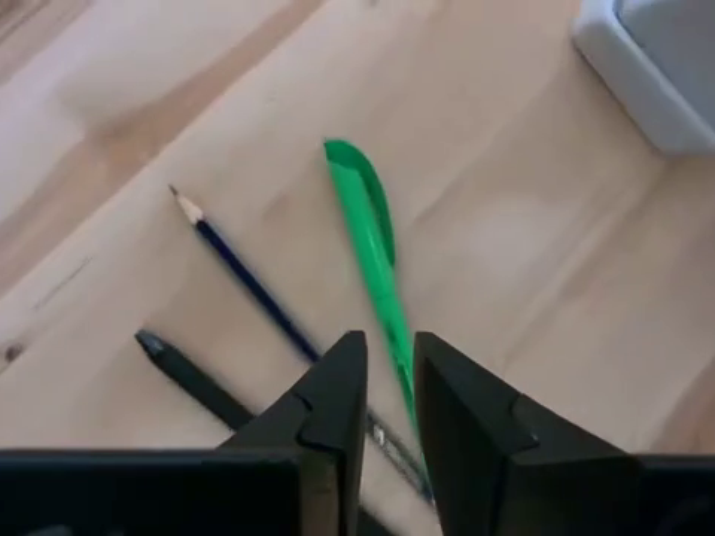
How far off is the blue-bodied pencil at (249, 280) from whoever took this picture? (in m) About 0.184 m
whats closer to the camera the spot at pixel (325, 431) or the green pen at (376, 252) The spot at pixel (325, 431)
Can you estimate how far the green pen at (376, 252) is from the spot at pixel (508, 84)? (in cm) About 9.2 cm
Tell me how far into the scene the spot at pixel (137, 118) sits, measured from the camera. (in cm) About 18.3 cm
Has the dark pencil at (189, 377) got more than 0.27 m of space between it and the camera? No
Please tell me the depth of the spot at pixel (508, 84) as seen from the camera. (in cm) About 20.1 cm
